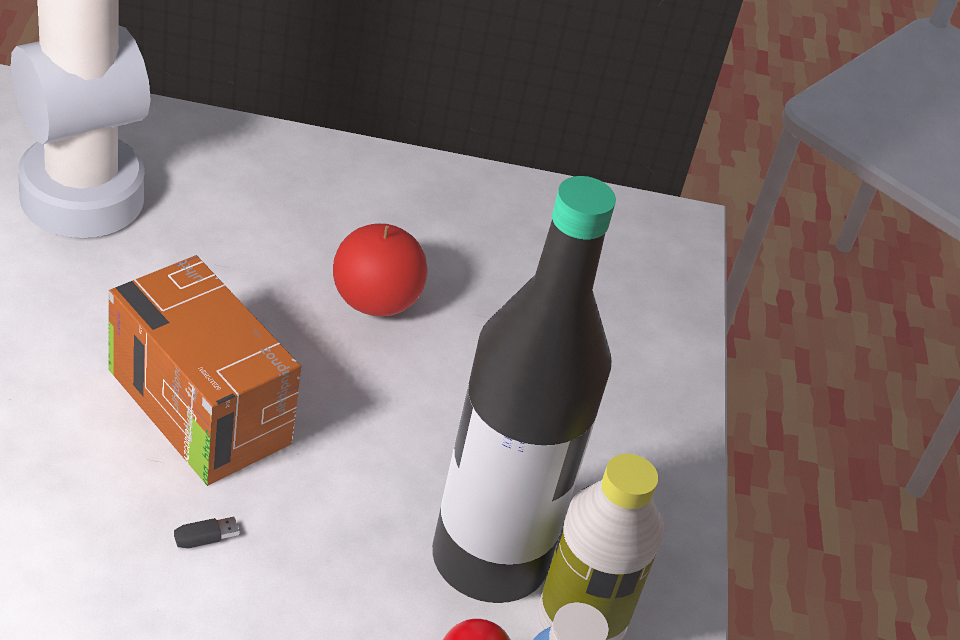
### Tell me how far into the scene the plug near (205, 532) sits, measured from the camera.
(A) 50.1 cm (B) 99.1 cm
B

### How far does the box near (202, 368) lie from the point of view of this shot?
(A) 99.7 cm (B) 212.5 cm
A

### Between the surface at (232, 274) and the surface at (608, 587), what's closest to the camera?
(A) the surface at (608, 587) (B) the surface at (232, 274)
A

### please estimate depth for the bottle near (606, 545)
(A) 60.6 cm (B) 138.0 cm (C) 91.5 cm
C

